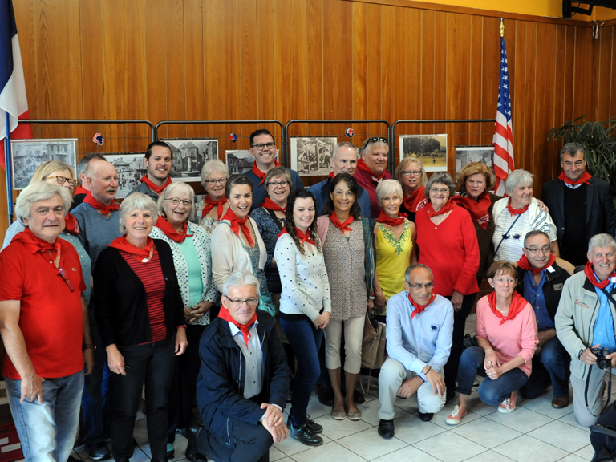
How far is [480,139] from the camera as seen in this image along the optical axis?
24.6ft

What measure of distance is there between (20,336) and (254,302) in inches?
45.8

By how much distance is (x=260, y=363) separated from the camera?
353 cm

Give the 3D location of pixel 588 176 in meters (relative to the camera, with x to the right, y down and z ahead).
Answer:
(2.39, -0.46, 5.45)

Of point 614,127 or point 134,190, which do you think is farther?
point 614,127

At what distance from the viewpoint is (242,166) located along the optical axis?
19.5 ft

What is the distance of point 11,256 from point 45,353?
49 centimetres

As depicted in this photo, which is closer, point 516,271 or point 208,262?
point 208,262

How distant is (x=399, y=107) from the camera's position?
6.94m

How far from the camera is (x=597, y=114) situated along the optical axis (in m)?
8.19

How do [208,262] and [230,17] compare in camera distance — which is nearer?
[208,262]

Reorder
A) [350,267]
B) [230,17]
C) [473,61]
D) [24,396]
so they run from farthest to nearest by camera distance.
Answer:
[473,61], [230,17], [350,267], [24,396]

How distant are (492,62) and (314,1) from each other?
2.45 metres

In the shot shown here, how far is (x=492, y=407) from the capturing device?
4.71m

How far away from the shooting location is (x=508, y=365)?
4.43m

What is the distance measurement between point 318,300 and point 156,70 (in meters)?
2.72

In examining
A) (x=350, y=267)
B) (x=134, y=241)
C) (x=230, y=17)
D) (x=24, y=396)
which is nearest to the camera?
(x=24, y=396)

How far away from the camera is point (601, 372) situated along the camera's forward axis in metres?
4.33

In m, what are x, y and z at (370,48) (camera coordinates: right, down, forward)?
(0.66, -1.92, 6.68)

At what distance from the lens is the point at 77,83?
203 inches

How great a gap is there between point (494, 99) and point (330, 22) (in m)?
2.38

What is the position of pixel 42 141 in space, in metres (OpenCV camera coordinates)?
(-2.05, -0.69, 4.85)

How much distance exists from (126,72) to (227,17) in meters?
1.11
